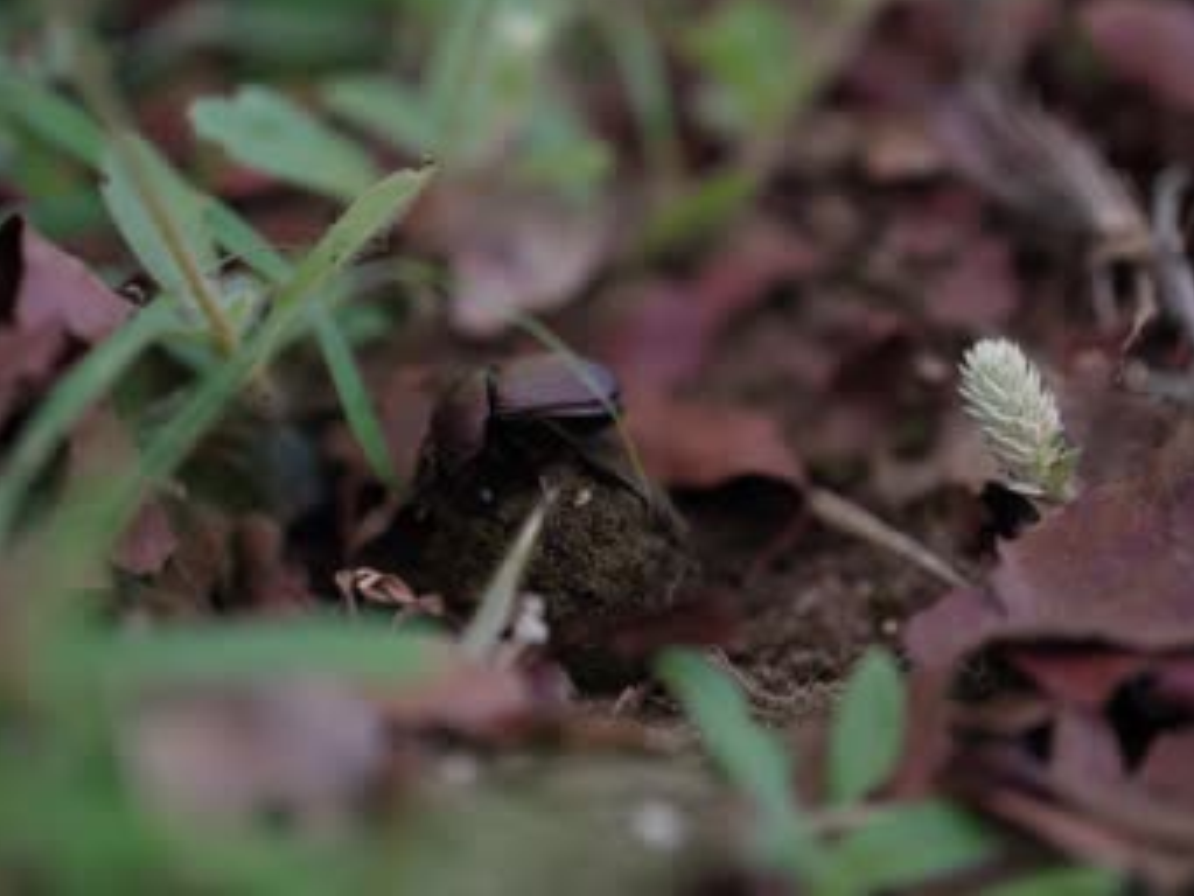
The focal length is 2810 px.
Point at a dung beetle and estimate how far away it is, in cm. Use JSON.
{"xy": [523, 407], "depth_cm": 33.7}
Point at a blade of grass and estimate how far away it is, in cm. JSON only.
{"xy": [260, 341], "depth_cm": 31.9}
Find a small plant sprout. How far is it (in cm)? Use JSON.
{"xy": [1017, 418], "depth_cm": 32.1}
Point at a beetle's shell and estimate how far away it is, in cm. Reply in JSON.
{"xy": [554, 390], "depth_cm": 33.9}
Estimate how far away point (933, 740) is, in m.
0.280
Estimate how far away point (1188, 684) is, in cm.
28.7
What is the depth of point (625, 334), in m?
0.435
